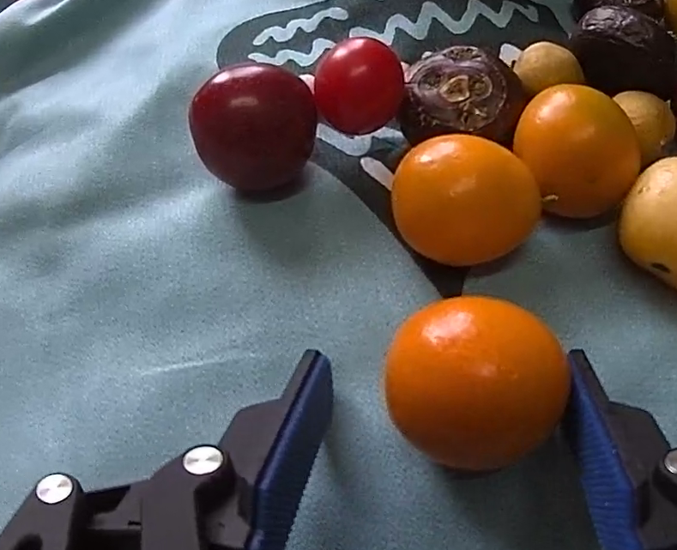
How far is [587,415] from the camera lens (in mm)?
89

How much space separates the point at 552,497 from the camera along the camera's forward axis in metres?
0.108

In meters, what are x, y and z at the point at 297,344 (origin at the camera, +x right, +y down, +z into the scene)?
(-0.011, 0.018, 0.136)

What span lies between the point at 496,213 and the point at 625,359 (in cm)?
5.2

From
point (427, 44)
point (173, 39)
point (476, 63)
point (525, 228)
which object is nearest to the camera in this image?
point (525, 228)

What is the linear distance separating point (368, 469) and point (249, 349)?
0.043m

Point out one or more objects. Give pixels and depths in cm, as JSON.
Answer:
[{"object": "light blue patterned cloth", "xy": [14, 281], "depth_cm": 15.4}, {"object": "smooth orange fruit", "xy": [477, 381], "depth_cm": 9.0}]

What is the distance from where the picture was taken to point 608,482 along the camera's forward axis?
7.3cm

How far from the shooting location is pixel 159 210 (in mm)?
162

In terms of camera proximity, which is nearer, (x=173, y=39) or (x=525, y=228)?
(x=525, y=228)

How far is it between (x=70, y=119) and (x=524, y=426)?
0.635 feet

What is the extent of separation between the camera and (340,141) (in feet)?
0.572

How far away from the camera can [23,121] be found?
7.53 inches

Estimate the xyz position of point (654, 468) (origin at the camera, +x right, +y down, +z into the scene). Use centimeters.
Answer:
(4.7, 3.1, 6.7)

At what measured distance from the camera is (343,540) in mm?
110

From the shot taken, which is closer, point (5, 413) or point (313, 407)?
point (313, 407)

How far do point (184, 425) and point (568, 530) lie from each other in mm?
96

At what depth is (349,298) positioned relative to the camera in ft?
0.464
